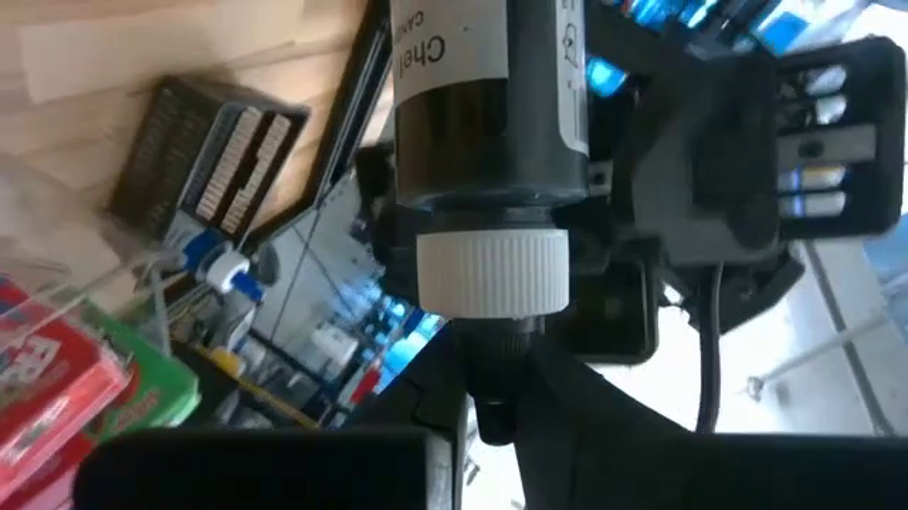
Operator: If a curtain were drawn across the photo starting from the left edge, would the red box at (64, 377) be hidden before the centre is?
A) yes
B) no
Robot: A
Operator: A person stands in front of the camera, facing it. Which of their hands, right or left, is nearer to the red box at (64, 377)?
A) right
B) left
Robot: A
